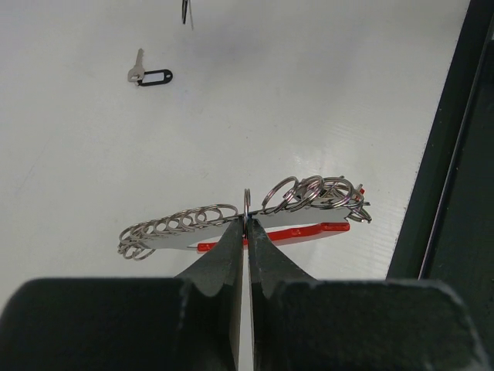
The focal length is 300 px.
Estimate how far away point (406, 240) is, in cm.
32.6
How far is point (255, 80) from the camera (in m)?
0.388
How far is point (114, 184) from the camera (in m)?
0.367
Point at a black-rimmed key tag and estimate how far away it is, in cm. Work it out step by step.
Location: (162, 76)
Opposite edges: (143, 79), (172, 76)
Size in pixels = √((172 − 143)² + (79 − 76)²) = 29 px
Actual size ≈ 4.0 cm
Depth = focal length × actual size / size in pixels = 300 × 4.0 / 29 = 41.4 cm
